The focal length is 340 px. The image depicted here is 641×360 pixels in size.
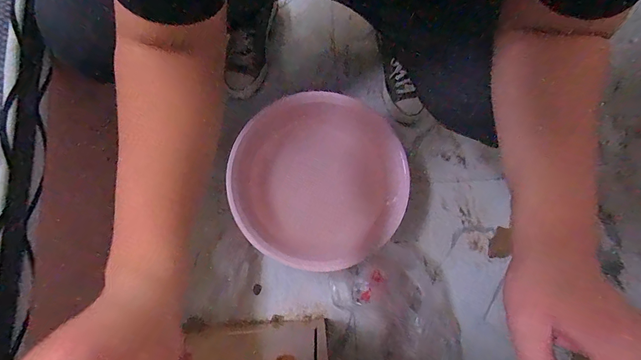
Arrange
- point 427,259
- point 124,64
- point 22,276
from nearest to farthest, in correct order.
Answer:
point 124,64 → point 22,276 → point 427,259

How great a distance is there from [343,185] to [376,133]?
152mm

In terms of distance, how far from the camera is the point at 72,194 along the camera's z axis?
0.478 meters

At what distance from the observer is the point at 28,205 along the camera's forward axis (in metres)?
0.425

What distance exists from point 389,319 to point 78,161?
624 millimetres

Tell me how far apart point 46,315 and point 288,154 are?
0.521 m

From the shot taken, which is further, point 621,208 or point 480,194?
point 480,194

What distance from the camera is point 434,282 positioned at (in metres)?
0.746

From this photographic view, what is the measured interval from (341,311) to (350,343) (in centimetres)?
6.6

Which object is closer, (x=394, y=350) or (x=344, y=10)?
(x=394, y=350)

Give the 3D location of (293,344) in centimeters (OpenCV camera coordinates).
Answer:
(-5.7, 34.9, 71.6)

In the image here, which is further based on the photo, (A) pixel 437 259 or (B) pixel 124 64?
(A) pixel 437 259

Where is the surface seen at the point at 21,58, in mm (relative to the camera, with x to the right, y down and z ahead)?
(-376, -154, 423)

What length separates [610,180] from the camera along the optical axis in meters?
0.601

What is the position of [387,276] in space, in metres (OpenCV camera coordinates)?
(0.146, 0.210, 0.738)

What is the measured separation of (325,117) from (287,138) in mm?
109

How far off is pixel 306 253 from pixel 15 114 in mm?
509

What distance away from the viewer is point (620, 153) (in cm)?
58.0

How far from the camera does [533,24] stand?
1.211 ft

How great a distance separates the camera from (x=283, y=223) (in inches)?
29.28

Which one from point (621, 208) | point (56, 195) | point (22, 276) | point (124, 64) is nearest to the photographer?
point (124, 64)

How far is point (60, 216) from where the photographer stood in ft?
1.518

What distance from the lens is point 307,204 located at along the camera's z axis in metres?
0.772
